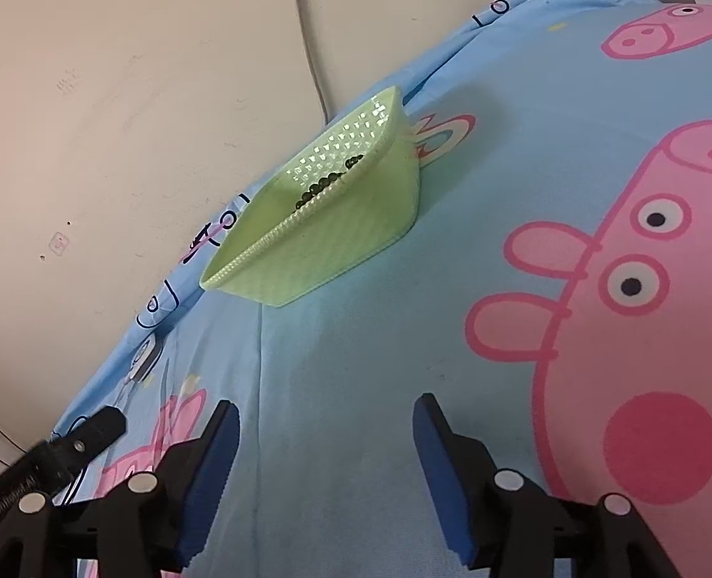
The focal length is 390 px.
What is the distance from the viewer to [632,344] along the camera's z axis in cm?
9.6

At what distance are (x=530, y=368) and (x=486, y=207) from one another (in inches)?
3.92

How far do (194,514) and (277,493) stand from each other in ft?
0.308

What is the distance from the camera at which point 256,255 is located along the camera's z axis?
0.223 metres

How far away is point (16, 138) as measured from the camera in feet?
1.141

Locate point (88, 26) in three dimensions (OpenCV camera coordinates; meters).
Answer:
(-0.316, -0.333, 0.312)

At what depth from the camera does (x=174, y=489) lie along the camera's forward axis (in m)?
0.072

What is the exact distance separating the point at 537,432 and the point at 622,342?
3.8cm

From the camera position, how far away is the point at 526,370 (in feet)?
0.388

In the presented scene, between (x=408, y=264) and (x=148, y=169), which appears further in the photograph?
(x=148, y=169)

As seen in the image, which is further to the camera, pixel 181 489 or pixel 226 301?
pixel 226 301

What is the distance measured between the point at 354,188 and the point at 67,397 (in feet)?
2.245

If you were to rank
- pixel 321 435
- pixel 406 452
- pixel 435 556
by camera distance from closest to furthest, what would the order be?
1. pixel 435 556
2. pixel 406 452
3. pixel 321 435

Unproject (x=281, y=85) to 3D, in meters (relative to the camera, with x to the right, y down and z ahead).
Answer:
(-0.083, -0.243, 0.412)

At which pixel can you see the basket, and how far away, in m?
(321, 234), 0.215 m

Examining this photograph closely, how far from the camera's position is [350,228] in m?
0.214

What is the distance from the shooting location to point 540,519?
0.062 m

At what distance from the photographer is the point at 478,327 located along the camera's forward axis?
14.5 centimetres
